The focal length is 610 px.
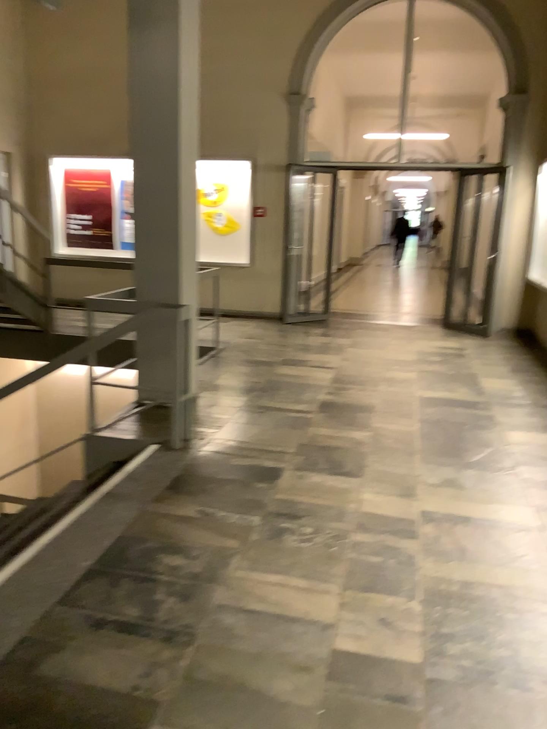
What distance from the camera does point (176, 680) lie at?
1920mm

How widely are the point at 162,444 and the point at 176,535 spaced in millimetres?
1064

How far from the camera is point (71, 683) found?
1896 mm

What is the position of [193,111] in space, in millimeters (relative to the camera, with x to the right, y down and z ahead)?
(-581, -1804, 4344)

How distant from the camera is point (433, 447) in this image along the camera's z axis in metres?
3.99

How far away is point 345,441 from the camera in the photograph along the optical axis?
4055mm

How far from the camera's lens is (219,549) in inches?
106

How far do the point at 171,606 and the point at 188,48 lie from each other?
359cm

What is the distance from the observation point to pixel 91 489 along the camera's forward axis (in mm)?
3566

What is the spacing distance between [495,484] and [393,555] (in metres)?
1.08

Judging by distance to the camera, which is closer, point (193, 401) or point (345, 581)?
point (345, 581)

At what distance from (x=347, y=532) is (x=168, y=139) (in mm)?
2986

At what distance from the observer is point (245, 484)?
3.36m

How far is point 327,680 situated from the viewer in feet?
6.39

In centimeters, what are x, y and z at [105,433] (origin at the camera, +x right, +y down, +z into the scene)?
(-112, 47, 399)

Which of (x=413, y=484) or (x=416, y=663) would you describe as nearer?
(x=416, y=663)

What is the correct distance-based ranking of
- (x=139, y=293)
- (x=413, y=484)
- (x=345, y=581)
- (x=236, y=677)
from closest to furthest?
(x=236, y=677), (x=345, y=581), (x=413, y=484), (x=139, y=293)

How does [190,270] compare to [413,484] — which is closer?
[413,484]

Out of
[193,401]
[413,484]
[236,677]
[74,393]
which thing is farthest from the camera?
[193,401]

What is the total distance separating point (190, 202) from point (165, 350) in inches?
51.0

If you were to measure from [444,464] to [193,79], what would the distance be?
3.12m

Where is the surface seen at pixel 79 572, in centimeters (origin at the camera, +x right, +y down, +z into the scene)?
(-80, 86, 247)

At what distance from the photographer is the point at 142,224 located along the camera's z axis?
437 centimetres
